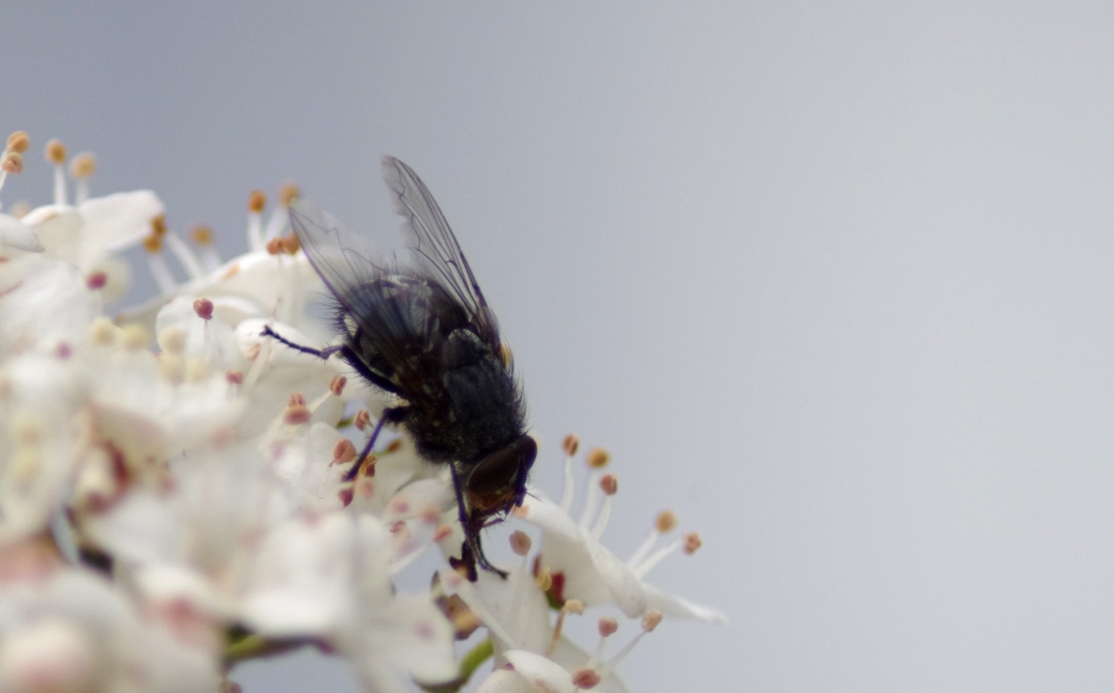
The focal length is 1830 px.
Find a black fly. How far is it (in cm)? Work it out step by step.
Position in the image: (427, 353)
Edge pixels: (383, 160), (501, 572)
Span in the image = sqrt((501 - 383)**2 + (572 - 160)**2) = 429 px
Real span ~ 1.3 cm
Distance = focal length * real span / span in the image = 1830 * 1.3 / 429 = 5.5 cm
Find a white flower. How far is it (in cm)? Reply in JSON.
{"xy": [599, 562], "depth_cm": 5.5}
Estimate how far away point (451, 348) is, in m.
0.055
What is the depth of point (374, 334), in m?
0.054
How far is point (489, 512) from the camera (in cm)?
5.4
